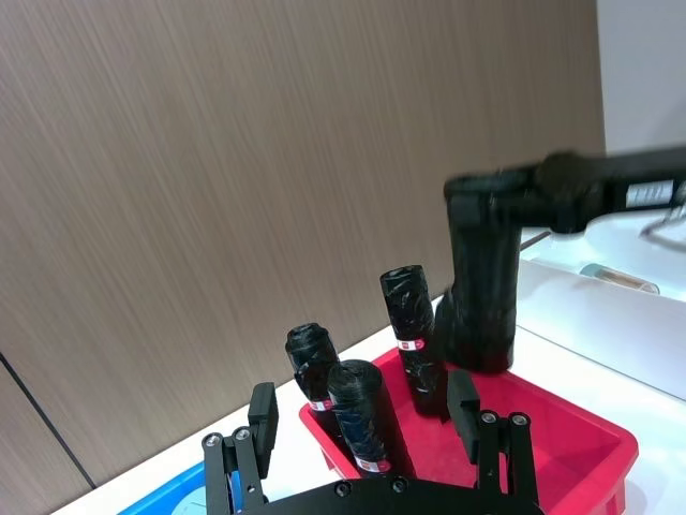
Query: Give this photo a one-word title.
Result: Gripper
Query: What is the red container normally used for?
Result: Holding or storing items
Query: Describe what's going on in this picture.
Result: A black gripper is held over a red bin with black plastic-wrapped cylinders in it, while another black arm-like device reaches in from the right on a white surface in front of a wood-grain panel.
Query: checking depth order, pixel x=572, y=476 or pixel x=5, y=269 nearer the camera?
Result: pixel x=572, y=476
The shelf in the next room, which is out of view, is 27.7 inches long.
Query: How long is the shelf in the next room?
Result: The shelf in the next room is 27.7 inches long.
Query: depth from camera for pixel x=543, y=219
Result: 0.262 metres
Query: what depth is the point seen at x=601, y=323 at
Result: 0.433 metres
